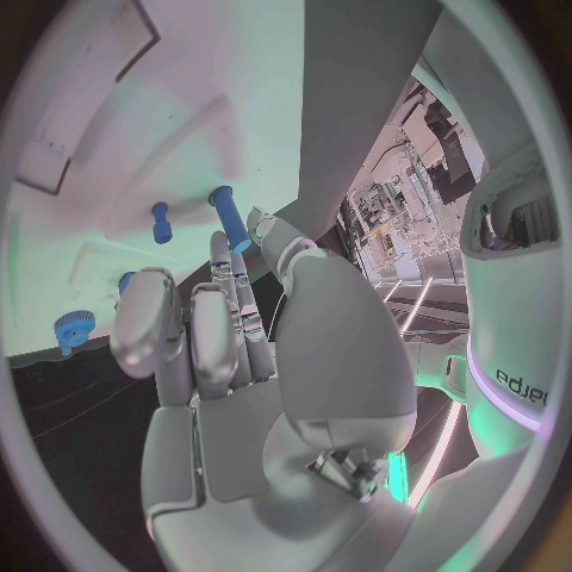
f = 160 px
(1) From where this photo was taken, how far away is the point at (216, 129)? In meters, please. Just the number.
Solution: 0.075
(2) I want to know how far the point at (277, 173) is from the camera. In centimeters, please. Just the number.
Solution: 15.0
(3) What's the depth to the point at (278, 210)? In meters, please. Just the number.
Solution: 0.226
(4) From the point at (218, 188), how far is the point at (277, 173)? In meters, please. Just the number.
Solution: 0.065
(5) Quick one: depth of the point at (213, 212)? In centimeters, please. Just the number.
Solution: 14.1
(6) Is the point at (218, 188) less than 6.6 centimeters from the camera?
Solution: No.
